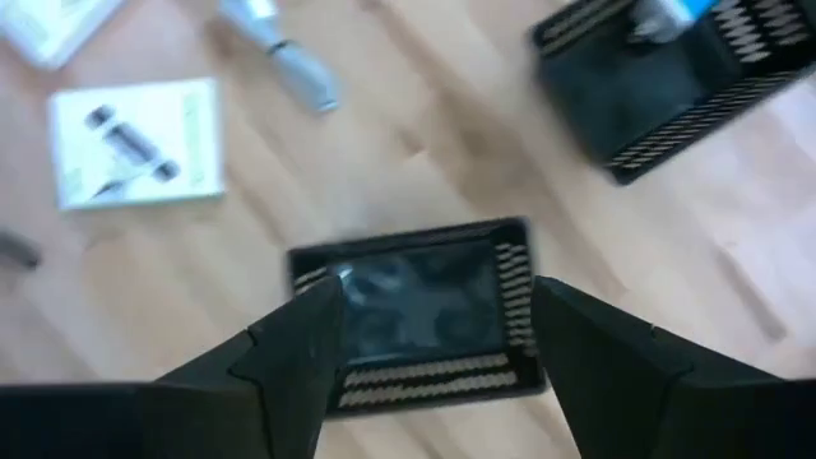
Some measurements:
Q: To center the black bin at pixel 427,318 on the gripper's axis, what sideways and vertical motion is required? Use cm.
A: Move the gripper 0.5 cm right and 11.6 cm down.
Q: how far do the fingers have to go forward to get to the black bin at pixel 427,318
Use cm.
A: Around 17.0 cm forward.
